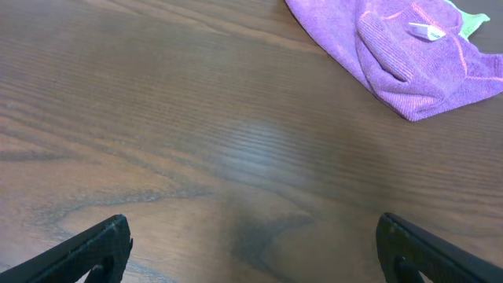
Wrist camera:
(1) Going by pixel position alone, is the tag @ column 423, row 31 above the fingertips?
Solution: Yes.
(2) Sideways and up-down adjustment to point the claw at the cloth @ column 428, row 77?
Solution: The end effector points straight at the cloth @ column 428, row 77 after shifting 0.168 meters to the right and 0.026 meters up.
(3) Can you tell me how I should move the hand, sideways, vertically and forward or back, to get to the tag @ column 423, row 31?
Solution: Seen from the gripper's frame, the fingertips reach the tag @ column 423, row 31 by moving 0.181 meters to the right, 0.066 meters up and 0.218 meters forward.
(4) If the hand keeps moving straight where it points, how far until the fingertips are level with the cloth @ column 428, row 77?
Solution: The forward offset of the cloth @ column 428, row 77 from the gripper's fingertips along the gripper's axis is 0.171 meters.
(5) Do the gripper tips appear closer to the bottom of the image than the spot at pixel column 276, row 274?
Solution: No.
